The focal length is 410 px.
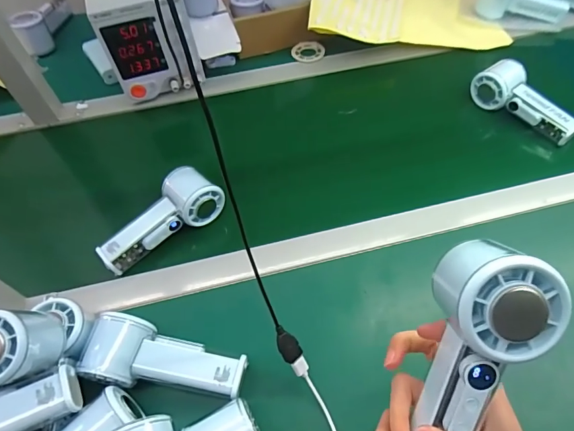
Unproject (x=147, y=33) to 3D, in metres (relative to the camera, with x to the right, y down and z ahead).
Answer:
(-0.197, -0.258, 0.593)

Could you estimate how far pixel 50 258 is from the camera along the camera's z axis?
1034 millimetres

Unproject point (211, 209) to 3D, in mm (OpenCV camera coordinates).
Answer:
(-93, -8, 518)

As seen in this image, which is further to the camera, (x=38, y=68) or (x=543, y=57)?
(x=543, y=57)

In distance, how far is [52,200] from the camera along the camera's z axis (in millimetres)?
990

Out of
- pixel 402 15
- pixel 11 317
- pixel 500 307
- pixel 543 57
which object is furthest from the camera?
pixel 543 57

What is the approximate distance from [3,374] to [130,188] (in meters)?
0.490

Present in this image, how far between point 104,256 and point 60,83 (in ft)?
1.871

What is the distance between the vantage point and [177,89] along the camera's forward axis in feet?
2.203

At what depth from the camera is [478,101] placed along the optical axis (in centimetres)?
61.4

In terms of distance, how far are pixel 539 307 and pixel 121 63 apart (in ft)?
2.005

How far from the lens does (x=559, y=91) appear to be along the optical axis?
3.404 feet

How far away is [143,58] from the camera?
0.618 m

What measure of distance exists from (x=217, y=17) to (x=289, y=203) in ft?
1.336

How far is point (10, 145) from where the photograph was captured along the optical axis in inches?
34.20

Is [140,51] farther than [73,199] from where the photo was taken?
No

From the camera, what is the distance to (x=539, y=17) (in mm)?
728

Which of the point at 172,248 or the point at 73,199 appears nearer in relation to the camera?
the point at 172,248

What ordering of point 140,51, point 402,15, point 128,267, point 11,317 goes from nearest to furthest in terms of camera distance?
point 11,317 → point 128,267 → point 140,51 → point 402,15

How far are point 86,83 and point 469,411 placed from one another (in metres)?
0.977

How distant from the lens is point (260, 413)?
1.311 feet

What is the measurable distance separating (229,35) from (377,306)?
49.7cm

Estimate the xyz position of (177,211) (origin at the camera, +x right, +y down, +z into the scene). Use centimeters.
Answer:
(-13.1, -0.5, 50.2)
